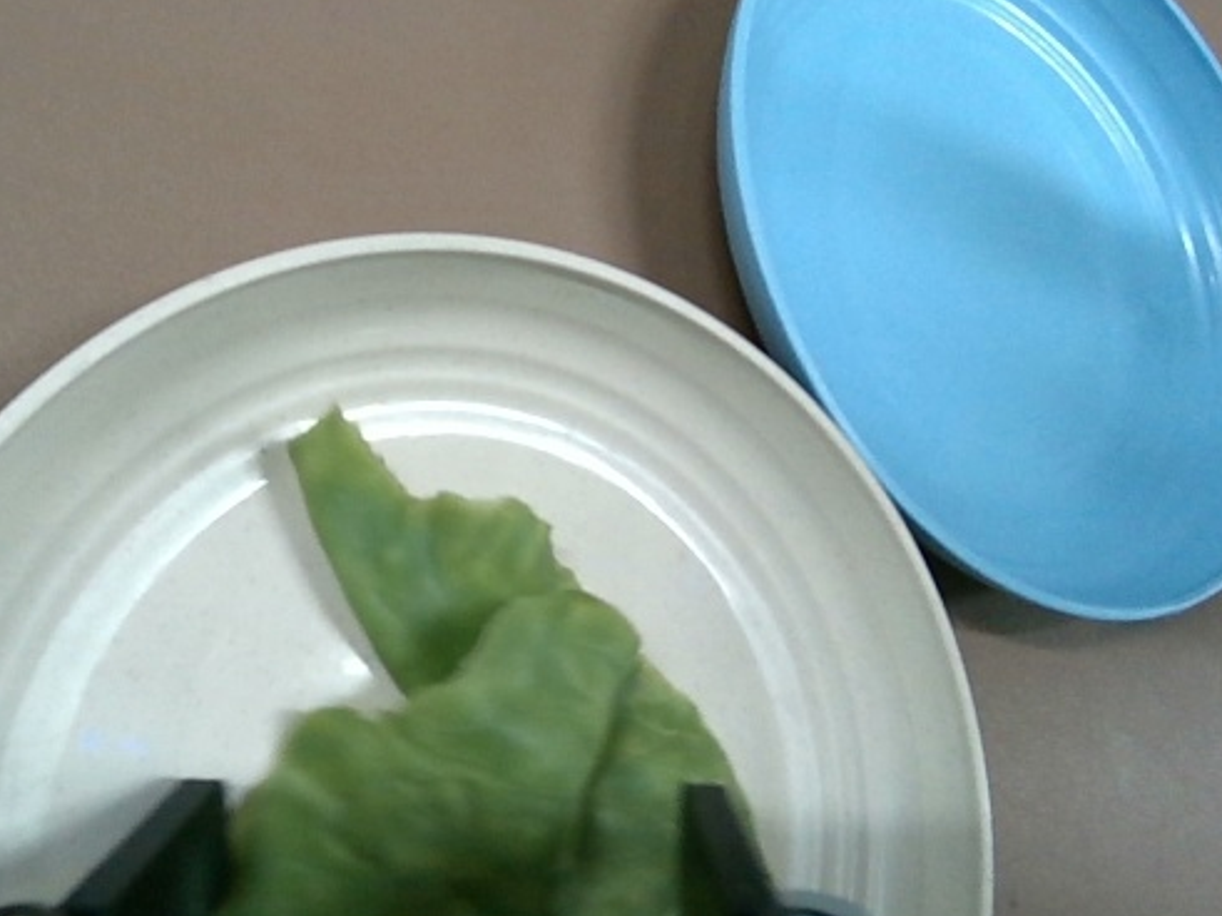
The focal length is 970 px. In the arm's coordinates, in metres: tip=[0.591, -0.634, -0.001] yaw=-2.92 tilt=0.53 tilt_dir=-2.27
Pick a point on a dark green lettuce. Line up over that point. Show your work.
Dark green lettuce: at (486, 733)
Where the gripper would land: (455, 845)
Gap right in the image ≈ -0.002 m
Gap up in the image ≈ 0.019 m
Image right, in the arm's axes = (cos(yaw), sin(yaw)) = (cos(-2.92), sin(-2.92)) = (-0.976, -0.220)
Image up, in the arm's axes = (-sin(yaw), cos(yaw)) = (0.220, -0.976)
Move = gap right × image right + gap up × image up = -0.002 × (-0.976, -0.220) + 0.019 × (0.220, -0.976) = (0.006, -0.018) m
Target = tip + move = (0.591, -0.634) + (0.006, -0.018) = (0.597, -0.652) m
Distance to move = √(0.006² + (-0.018)²) = 0.019 m
Lined up before moving (within 0.02 m)? 0.019 < 0.02, so yes
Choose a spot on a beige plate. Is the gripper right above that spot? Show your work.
Beige plate: at (88, 548)
Where the gripper would land: (455, 845)
Gap right in the image ≈ -0.061 m
Gap up in the image ≈ 0.048 m
Image right, in the arm's axes = (cos(yaw), sin(yaw)) = (cos(-2.92), sin(-2.92)) = (-0.976, -0.220)
Image up, in the arm's axes = (-sin(yaw), cos(yaw)) = (0.220, -0.976)
Move = gap right × image right + gap up × image up = -0.061 × (-0.976, -0.220) + 0.048 × (0.220, -0.976) = (0.070, -0.033) m
Target = tip + move = (0.591, -0.634) + (0.070, -0.033) = (0.661, -0.667) m
Distance to move = √(0.070² + (-0.033)²) = 0.077 m
Lined up (within 0.02 m)? 0.077 ≥ 0.02, so no
